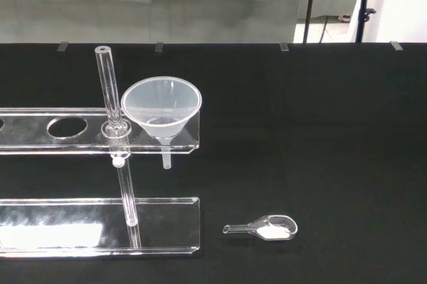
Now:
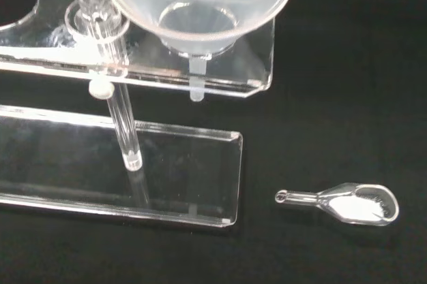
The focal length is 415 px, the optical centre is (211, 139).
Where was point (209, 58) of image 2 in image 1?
[170, 138]
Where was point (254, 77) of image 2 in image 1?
[191, 143]
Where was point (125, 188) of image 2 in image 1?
[127, 237]
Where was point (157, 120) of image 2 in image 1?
[146, 196]
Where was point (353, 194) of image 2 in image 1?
[269, 222]
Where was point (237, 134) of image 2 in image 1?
[196, 198]
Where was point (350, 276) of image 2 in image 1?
[273, 270]
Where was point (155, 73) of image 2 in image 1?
[145, 147]
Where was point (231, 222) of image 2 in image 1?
[196, 248]
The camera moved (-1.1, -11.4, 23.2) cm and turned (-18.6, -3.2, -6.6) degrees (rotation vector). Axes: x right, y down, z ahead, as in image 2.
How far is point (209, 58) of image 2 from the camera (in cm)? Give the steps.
In image 1: (170, 138)
Lens distortion: small
Corrected for the turn = (170, 138) rotated by (18.6, 3.2, 6.6) degrees = (200, -5)
Disparity in y = -5 - 58 = -63 px
Pixels from centre = -5 - 139 = -144 px
Depth = (focal length * move down - pixels from centre * move ahead) / disparity = (415 * (-11.4) - (-144) * 23.2) / (-63) = (-4731 - (-3340.8)) / (-63) = -1390.2 / (-63) = 22.1 cm
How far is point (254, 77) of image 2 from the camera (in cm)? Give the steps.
In image 1: (191, 143)
Lens distortion: small
Corrected for the turn = (191, 143) rotated by (18.6, 3.2, 6.6) degrees = (222, 3)
Disparity in y = 3 - 77 = -74 px
Pixels from centre = 3 - 139 = -136 px
Depth = (focal length * move down - pixels from centre * move ahead) / disparity = (415 * (-11.4) - (-136) * 23.2) / (-74) = (-4731 - (-3155.2)) / (-74) = -1575.8 / (-74) = 21.3 cm
